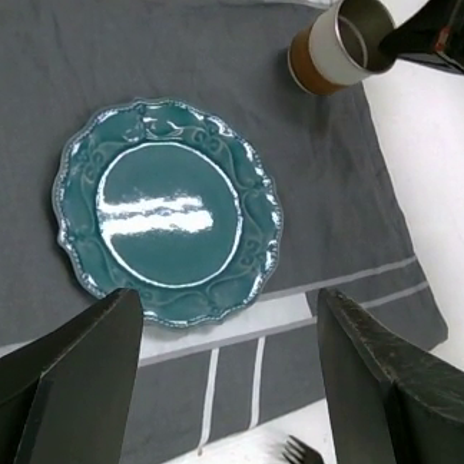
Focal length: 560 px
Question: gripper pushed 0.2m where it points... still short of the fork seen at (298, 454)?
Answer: no

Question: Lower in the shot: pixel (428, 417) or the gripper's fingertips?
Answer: In the shot, pixel (428, 417) appears lower than the gripper's fingertips.

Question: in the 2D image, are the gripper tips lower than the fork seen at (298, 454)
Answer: No.

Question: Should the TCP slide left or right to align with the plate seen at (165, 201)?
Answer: The answer is left.

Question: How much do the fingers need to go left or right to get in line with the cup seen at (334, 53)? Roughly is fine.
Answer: That's 0.09m to the right.

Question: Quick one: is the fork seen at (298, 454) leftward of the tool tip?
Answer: no

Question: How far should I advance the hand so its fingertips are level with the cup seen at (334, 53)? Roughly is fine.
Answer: Roughly 0.38m.

